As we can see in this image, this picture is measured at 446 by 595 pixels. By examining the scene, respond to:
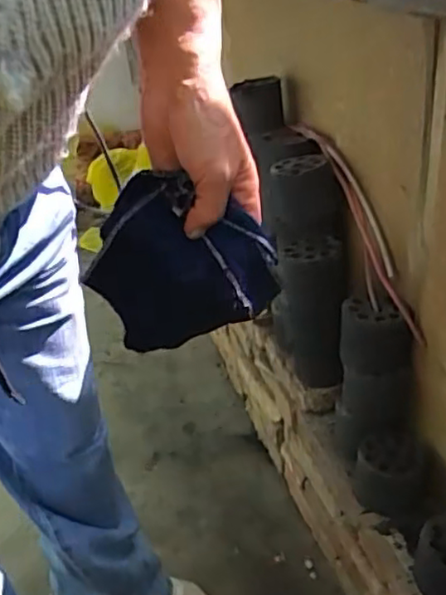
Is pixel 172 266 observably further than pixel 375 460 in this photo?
No

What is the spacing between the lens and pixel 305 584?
0.993 m

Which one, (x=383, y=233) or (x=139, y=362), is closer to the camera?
(x=383, y=233)

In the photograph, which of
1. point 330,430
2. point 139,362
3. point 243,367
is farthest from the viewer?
point 139,362

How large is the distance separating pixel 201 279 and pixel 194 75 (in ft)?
0.454

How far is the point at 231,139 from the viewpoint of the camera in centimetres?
42.2

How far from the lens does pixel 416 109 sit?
2.504ft

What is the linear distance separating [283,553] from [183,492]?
233mm

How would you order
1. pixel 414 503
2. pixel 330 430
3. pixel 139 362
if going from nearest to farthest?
pixel 414 503
pixel 330 430
pixel 139 362

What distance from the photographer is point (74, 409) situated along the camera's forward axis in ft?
2.287

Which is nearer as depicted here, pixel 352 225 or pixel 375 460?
pixel 375 460

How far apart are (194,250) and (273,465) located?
2.787 feet

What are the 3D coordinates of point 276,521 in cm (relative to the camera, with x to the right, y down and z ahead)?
(9.6, 40.0, 110.0)

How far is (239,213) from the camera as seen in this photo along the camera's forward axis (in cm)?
45.5

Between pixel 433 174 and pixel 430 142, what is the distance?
1.46 inches

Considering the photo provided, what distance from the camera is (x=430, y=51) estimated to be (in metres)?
0.713

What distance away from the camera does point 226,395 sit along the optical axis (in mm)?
1443

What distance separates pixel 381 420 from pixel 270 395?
0.342 meters

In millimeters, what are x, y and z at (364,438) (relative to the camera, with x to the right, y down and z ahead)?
(200, 200, 879)

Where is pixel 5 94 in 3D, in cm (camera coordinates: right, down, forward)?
(-8.2, -7.6, 24.5)

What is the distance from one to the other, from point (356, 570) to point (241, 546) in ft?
0.731

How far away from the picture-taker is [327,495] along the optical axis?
3.220 feet

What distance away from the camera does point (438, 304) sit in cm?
78.5
